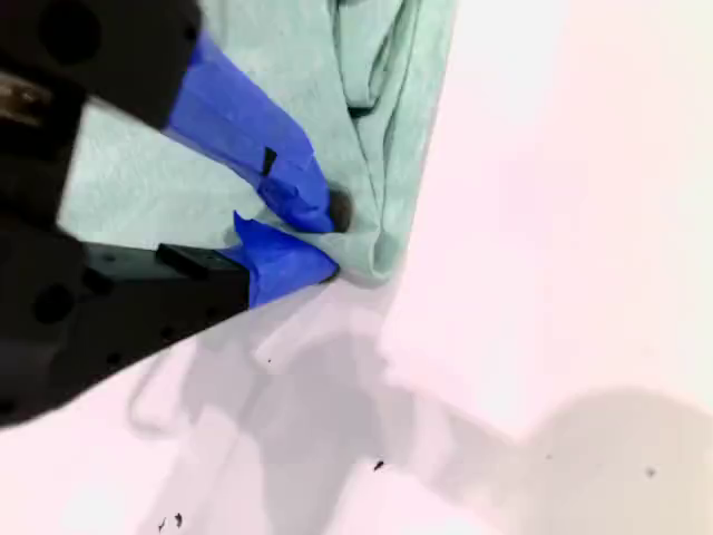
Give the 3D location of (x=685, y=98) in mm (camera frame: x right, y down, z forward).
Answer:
(62, -36, 100)

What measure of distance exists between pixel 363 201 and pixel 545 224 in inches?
1.80

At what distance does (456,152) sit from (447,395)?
0.068 meters

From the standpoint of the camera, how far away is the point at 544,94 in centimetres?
11.4

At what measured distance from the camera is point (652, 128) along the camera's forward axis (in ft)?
0.337

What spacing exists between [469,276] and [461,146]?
0.122ft

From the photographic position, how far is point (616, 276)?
10.3 cm

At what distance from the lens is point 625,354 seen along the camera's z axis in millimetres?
101

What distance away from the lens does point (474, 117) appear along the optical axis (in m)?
0.123

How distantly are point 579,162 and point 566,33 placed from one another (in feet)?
0.111

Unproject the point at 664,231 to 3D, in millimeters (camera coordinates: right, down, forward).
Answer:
(58, -6, 100)

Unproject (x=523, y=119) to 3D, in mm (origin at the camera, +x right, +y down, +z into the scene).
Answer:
(34, -37, 116)

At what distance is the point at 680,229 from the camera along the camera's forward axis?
99 mm

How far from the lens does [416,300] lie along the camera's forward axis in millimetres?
125

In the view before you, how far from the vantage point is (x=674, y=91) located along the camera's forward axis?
10.1 centimetres

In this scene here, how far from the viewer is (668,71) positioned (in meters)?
0.102

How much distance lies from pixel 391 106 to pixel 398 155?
0.014 meters

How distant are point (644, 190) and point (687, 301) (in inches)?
1.03
